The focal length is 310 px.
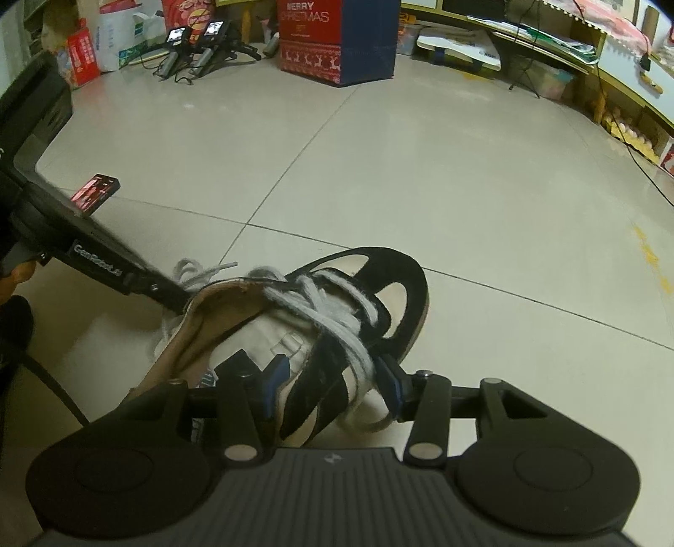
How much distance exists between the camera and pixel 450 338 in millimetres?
241

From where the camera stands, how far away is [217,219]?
12.42 inches

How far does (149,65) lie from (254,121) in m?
1.045

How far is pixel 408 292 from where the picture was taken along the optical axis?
8.12 inches

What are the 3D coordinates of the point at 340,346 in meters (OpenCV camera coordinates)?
(0.003, 0.028, 0.139)

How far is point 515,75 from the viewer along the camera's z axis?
0.761 m

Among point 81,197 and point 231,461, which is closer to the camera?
point 231,461

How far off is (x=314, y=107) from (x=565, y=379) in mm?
550

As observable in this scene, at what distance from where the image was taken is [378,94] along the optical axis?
55.4cm

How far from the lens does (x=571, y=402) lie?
20.2 centimetres

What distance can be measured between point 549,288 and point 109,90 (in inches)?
52.51

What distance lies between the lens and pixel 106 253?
0.127 metres

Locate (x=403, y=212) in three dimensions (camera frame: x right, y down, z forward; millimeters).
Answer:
(75, -78, 329)

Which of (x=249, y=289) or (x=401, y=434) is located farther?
(x=401, y=434)

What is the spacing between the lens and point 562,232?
1.087 ft

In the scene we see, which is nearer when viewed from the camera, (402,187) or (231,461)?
(231,461)

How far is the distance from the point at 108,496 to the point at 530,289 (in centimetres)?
33.9

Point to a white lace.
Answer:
(333, 307)
